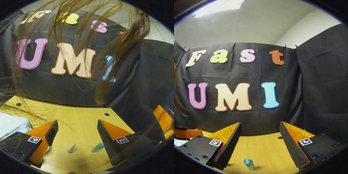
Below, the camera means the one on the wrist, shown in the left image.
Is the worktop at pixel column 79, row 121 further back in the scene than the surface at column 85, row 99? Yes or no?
no
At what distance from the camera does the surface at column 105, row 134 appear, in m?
0.092 m
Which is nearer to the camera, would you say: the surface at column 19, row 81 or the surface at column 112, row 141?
the surface at column 112, row 141
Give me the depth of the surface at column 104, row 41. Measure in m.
0.607 m
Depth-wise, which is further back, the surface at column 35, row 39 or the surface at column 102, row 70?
the surface at column 102, row 70
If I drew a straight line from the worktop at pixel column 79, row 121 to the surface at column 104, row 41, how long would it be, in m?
0.833 m
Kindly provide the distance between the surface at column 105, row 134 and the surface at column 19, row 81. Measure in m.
0.785 m
